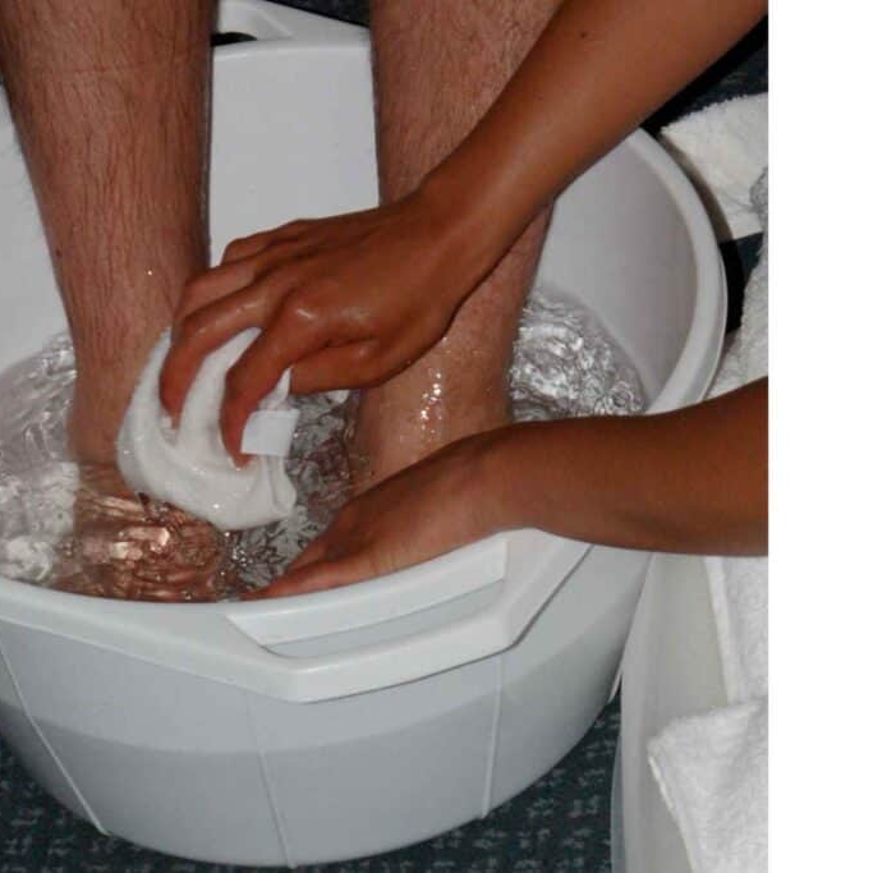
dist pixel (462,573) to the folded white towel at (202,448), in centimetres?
21.1 centimetres
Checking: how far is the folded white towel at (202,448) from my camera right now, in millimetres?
1447 millimetres
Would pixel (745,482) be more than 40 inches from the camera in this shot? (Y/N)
Y
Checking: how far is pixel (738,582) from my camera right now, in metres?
1.333 metres
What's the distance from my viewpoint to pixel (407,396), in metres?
1.486 metres
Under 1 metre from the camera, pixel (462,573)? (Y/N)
N
